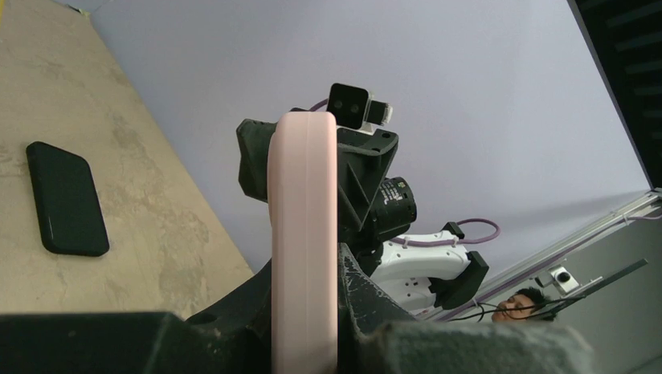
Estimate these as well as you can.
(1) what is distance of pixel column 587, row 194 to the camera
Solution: The depth is 0.810 m.
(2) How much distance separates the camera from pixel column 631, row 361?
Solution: 2.606 m, roughly.
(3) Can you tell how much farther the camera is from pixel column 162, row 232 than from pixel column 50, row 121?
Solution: 0.099 m, approximately.
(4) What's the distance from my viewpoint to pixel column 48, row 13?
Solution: 0.616 m.
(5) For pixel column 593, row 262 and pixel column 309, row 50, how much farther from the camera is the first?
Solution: It's 1.732 m farther away.
